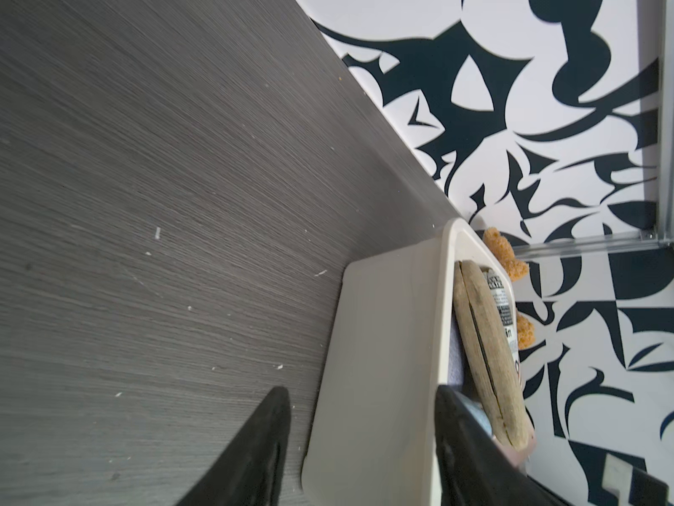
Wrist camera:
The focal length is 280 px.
Say how far the box wall near (380, 306) is from the spot at pixel (161, 232). It comes to 229 millimeters.
What depth would a depth sensor at the camera report for the spot at pixel (92, 253)? It's about 223 millimeters away.
does the camera sit more than 500 millimeters from the box wall near (380, 306)
Yes or no? no
